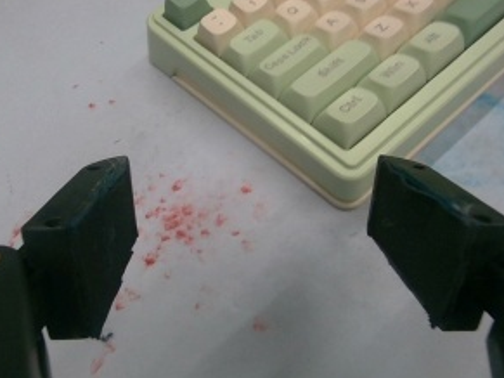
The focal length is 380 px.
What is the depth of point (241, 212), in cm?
15.9
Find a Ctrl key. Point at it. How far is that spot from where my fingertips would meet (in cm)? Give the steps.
Where the fingertips would meet: at (250, 190), depth ≈ 10.8 cm
Ctrl key: at (354, 113), depth ≈ 13.6 cm
Forward = object depth − fingertip depth = 13.6 − 10.8 = 2.8 cm
Right of the fingertips ≈ 3.9 cm
Down from the fingertips ≈ -2.9 cm
Distance = √(forward² + right² + down²) = √(2.8² + 3.9² + (-2.9)²) = 5.6 cm
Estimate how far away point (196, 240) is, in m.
0.16
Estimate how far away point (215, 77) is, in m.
0.17
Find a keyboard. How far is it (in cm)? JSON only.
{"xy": [340, 78], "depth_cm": 14.5}
